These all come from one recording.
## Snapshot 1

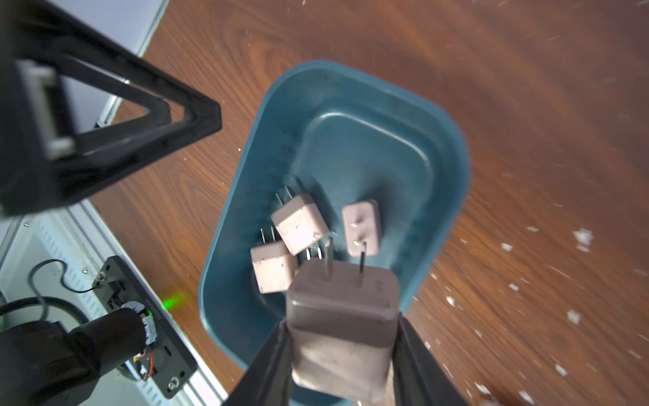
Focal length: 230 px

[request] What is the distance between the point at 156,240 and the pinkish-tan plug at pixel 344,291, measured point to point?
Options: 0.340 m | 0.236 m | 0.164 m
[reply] 0.340 m
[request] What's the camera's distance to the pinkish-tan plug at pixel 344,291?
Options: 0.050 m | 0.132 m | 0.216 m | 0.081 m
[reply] 0.081 m
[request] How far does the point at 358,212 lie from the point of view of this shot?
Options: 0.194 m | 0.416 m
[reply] 0.194 m
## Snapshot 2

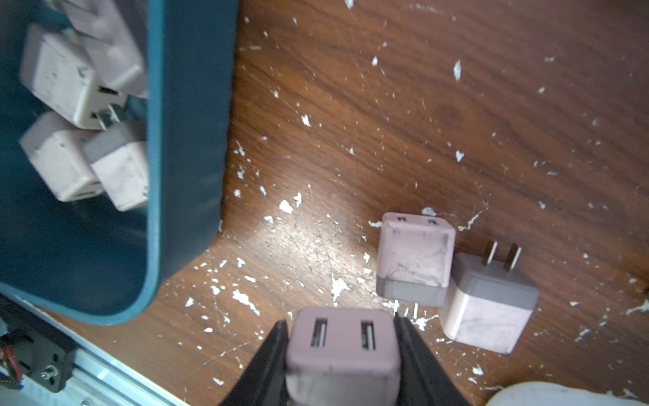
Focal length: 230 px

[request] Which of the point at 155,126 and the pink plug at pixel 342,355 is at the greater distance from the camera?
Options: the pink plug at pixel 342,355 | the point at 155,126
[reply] the point at 155,126
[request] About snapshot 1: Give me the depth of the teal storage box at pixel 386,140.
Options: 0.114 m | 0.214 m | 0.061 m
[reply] 0.214 m
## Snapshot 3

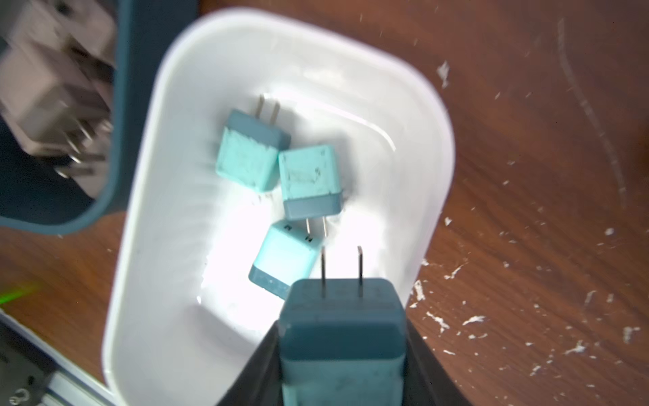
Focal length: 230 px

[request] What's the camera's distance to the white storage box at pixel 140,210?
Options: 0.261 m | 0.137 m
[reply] 0.137 m
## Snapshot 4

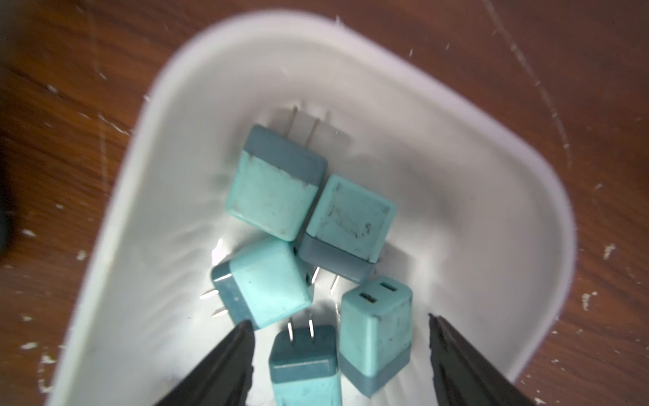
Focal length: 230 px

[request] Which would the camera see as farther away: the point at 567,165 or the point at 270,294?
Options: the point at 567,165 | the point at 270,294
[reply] the point at 567,165
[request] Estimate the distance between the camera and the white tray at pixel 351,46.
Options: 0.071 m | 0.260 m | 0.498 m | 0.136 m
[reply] 0.071 m
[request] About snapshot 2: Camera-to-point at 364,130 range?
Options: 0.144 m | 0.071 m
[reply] 0.144 m
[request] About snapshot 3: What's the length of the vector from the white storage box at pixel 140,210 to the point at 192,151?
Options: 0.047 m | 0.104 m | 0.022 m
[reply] 0.047 m
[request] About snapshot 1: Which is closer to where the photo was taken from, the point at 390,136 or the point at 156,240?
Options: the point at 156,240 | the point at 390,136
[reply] the point at 390,136
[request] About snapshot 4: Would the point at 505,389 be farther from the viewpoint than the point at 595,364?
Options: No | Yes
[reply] No
